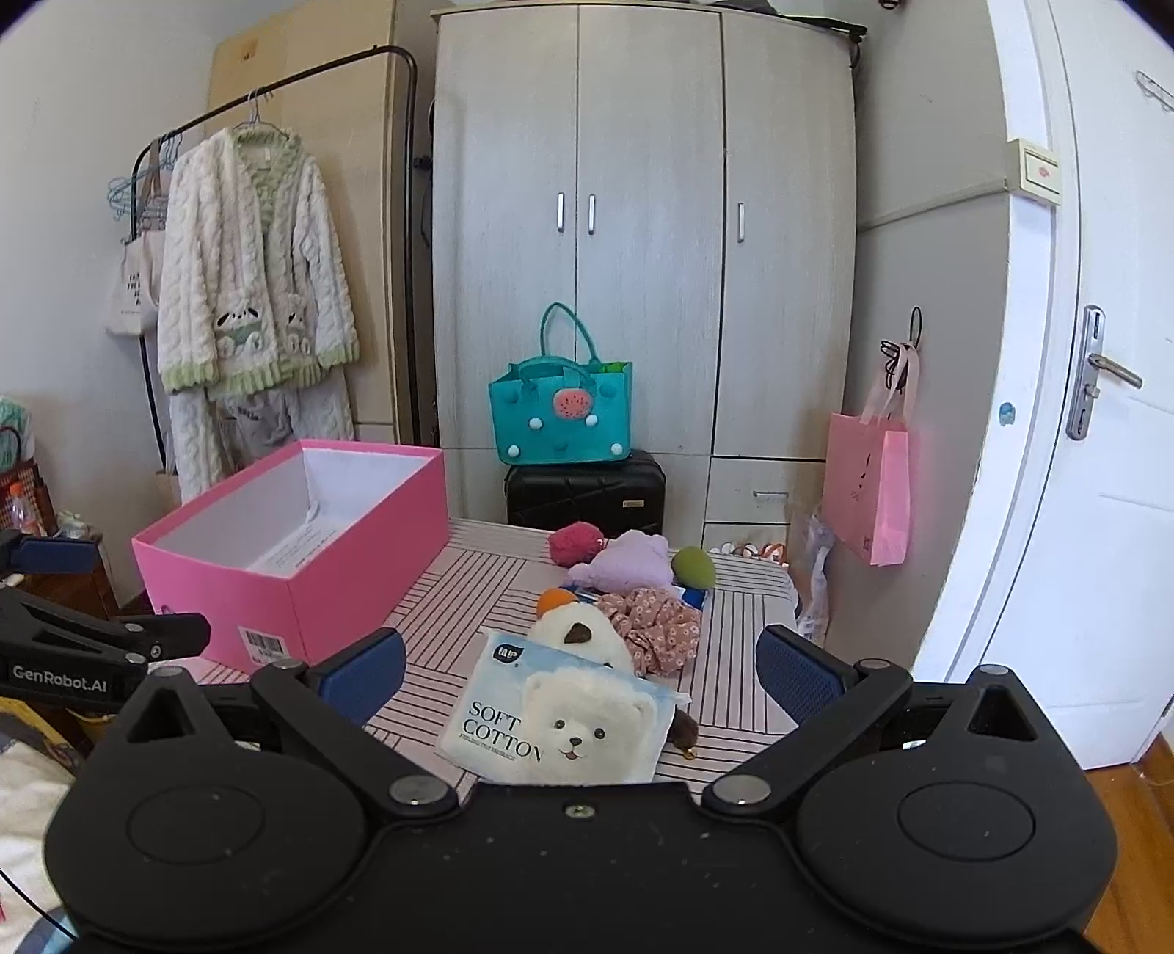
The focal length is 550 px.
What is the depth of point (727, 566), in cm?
58.8
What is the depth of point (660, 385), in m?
1.309
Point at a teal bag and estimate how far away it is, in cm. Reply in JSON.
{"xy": [556, 409], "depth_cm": 114.0}
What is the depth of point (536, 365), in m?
1.130
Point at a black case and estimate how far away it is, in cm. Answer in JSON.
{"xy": [621, 494], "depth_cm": 118.7}
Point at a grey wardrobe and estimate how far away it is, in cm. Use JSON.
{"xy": [654, 170], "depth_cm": 109.2}
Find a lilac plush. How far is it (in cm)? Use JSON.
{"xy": [633, 561], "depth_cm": 50.4}
